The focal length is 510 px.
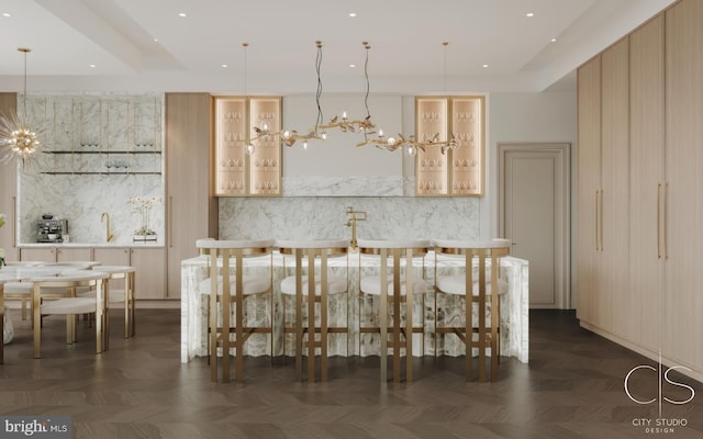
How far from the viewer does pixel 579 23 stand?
212 inches

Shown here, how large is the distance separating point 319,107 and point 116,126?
9.56ft

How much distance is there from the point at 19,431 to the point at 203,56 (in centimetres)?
445

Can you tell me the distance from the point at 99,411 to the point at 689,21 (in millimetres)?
4994

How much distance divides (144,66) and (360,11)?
11.9 ft

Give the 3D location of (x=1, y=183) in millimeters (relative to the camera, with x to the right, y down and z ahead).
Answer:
(-4705, -480, 6820)

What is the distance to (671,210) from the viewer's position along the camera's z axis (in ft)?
13.3

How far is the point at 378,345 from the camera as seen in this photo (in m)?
4.45

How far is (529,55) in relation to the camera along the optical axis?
5926 millimetres

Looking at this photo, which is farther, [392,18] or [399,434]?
[392,18]

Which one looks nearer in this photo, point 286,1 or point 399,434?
point 399,434

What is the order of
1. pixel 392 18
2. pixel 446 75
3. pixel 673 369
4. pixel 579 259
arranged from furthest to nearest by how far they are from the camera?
pixel 446 75
pixel 579 259
pixel 392 18
pixel 673 369

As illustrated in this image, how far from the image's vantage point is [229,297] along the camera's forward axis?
3770mm

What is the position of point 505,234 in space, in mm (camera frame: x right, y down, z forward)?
(2123, 204, 6977)

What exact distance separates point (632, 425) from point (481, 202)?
449 cm

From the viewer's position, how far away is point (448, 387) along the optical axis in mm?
3602

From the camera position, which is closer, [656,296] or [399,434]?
[399,434]

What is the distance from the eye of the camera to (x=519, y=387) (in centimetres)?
361

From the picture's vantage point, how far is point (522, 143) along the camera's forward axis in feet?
22.6

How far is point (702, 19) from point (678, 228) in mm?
1556

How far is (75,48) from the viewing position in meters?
5.46

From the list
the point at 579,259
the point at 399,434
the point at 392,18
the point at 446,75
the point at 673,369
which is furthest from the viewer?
the point at 446,75

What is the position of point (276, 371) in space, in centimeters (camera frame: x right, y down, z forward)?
(-60, 121, 402)
